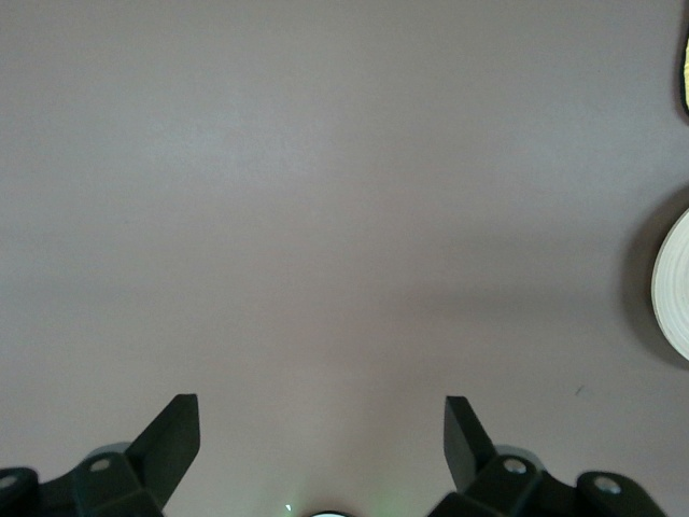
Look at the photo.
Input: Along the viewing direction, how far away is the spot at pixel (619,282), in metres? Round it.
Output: 0.62 m.
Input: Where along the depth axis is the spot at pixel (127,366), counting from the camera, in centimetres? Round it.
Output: 68 cm.
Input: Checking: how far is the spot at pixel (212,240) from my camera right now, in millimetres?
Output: 634 mm.
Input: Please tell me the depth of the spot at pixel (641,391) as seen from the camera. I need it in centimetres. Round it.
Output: 65 cm.
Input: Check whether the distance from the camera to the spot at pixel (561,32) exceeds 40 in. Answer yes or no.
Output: No.
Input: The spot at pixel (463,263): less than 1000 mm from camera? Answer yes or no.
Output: Yes.
